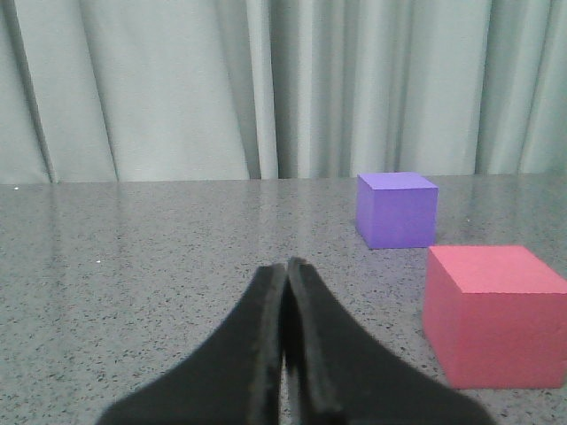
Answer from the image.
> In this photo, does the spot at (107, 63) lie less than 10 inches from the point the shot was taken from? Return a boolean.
false
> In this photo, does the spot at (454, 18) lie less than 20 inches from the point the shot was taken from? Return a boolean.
false
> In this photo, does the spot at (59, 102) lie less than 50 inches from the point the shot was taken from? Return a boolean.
true
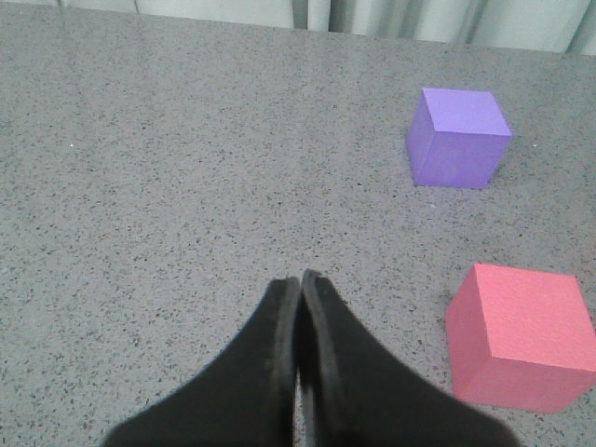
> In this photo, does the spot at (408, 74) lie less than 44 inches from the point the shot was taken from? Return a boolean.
true
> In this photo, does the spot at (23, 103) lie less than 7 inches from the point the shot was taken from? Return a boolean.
false
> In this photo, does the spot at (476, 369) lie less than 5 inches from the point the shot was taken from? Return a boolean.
false
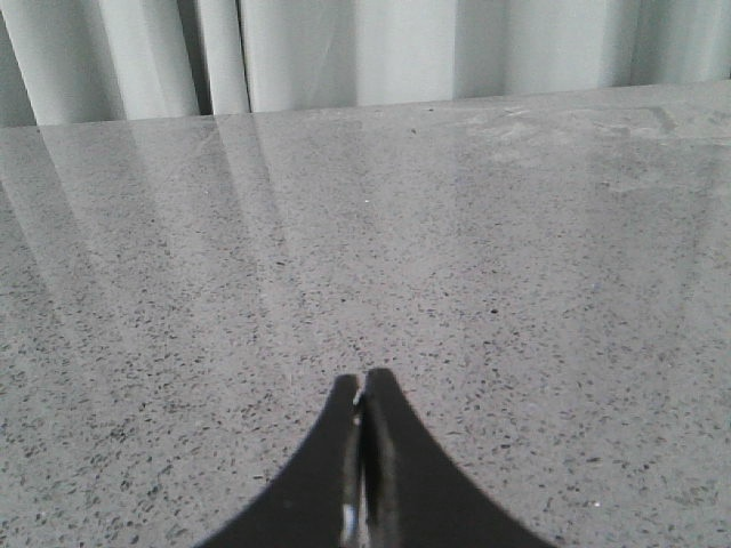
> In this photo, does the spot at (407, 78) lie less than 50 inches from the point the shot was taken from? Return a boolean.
true
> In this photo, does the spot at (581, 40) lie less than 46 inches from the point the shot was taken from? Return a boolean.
true
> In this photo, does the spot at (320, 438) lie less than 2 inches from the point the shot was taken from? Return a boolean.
false
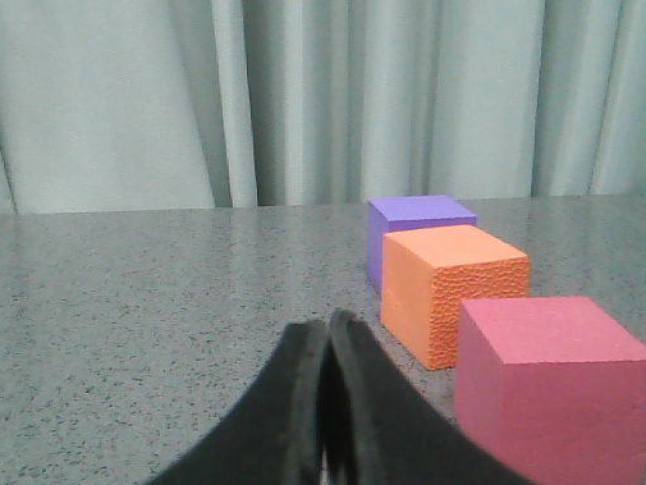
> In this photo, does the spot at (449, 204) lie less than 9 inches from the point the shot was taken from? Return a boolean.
false
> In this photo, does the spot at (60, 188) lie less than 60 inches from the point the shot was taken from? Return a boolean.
true
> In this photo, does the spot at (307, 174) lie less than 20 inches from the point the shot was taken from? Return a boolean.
false
